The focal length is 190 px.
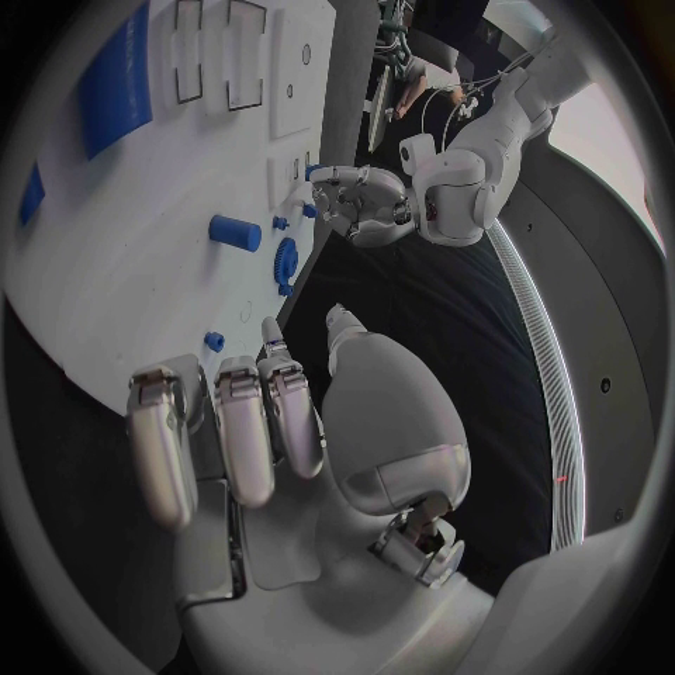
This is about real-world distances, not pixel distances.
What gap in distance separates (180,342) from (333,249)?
103.7 centimetres

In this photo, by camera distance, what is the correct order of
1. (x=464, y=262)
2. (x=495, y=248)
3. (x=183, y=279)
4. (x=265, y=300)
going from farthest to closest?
(x=495, y=248), (x=464, y=262), (x=265, y=300), (x=183, y=279)

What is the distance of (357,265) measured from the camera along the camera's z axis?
1.036 m

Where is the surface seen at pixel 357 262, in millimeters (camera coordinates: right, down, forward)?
(150, -339, 1045)

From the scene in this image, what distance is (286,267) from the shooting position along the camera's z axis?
0.274m

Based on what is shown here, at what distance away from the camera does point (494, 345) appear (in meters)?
0.975

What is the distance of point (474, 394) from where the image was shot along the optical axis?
31.74 inches

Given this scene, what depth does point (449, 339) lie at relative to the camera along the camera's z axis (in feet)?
3.040

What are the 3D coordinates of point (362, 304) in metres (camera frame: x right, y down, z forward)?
(0.151, -0.128, 0.928)

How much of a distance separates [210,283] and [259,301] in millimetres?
115

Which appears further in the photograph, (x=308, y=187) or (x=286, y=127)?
(x=308, y=187)

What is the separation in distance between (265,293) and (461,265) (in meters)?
1.596

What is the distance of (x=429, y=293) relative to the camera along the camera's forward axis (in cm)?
104.8

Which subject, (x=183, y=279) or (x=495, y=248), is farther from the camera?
(x=495, y=248)

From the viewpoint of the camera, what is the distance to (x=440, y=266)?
1201mm

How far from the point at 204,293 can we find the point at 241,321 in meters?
0.081

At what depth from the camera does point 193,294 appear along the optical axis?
11.5 centimetres

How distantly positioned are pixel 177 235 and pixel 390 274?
42.58 inches

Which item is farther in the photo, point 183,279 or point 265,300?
point 265,300

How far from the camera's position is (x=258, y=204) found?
0.171 metres

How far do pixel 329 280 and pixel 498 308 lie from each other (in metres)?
1.349

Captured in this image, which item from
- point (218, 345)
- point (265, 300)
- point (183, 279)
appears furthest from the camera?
point (265, 300)

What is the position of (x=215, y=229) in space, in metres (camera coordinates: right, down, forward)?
(-0.081, -0.060, 0.111)
